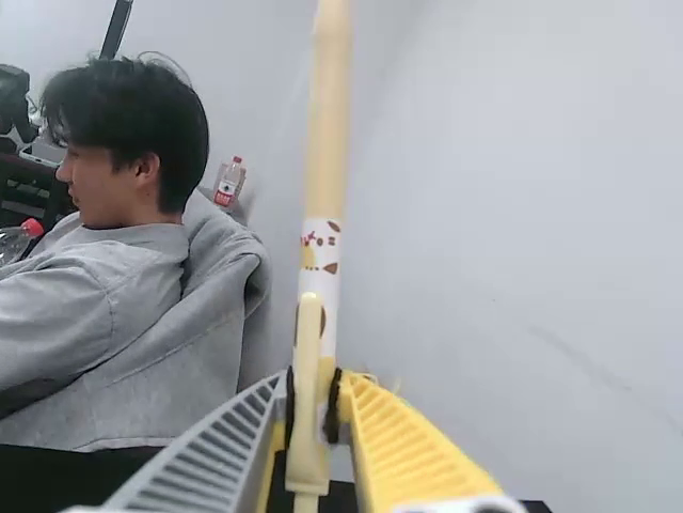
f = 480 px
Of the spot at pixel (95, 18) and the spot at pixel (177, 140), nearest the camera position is the spot at pixel (177, 140).
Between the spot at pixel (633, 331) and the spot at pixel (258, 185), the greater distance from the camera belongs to the spot at pixel (258, 185).
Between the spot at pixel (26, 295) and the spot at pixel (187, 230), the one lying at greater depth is the spot at pixel (187, 230).
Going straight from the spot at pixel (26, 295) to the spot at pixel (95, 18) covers 149 cm.
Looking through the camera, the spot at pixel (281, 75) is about 174 cm away.
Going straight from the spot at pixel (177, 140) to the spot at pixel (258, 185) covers 115 cm.
